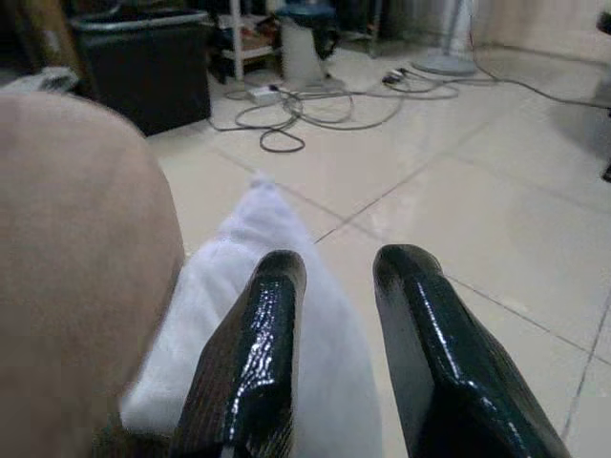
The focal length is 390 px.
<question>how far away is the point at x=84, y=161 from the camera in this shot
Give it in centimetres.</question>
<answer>roughly 39.6 cm</answer>
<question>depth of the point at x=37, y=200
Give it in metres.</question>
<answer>roughly 0.327 m</answer>
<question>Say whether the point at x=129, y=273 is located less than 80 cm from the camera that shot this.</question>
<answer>yes</answer>
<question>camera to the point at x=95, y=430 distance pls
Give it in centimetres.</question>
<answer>roughly 23.6 cm</answer>
